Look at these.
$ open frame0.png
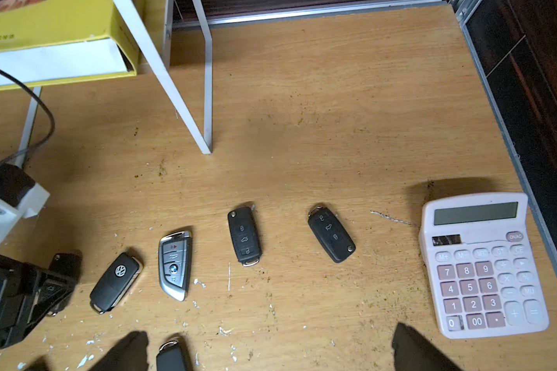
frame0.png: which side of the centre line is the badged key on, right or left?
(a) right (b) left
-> (b) left
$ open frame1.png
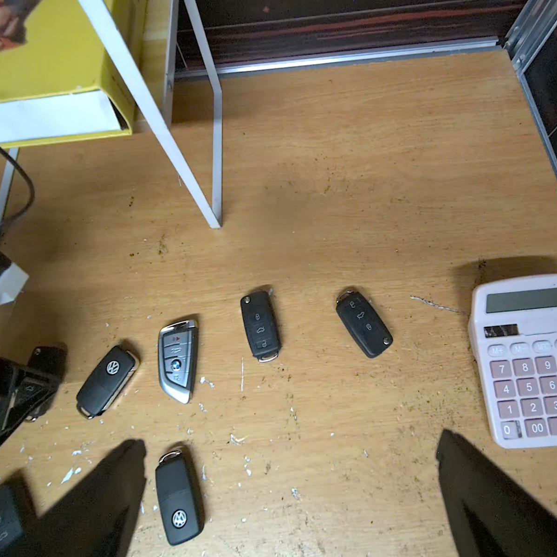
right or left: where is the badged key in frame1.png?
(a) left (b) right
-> (a) left
